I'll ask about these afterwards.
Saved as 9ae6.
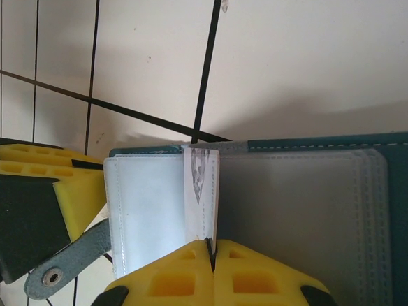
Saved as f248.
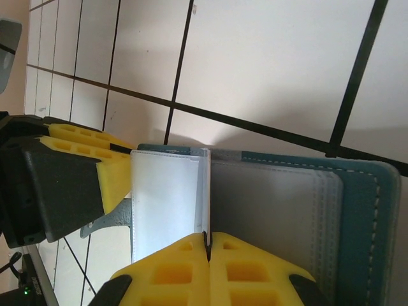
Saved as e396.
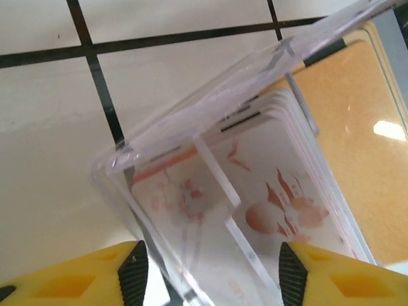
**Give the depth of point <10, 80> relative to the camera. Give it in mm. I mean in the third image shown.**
90 mm or so.

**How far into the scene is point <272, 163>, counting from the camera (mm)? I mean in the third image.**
It's roughly 85 mm from the lens.

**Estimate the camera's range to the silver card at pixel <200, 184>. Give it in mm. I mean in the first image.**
I'd say 107 mm.

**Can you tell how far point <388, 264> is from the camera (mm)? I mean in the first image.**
76 mm.

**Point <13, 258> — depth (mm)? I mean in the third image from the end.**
Its depth is about 133 mm.

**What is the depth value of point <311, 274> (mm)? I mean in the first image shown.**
About 88 mm from the camera.

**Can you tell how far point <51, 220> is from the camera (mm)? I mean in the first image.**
Close to 137 mm.

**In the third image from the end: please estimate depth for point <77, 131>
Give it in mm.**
It's 204 mm away.

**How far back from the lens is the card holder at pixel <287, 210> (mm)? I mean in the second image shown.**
Maybe 89 mm.

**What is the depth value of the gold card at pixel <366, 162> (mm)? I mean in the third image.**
I'd estimate 98 mm.

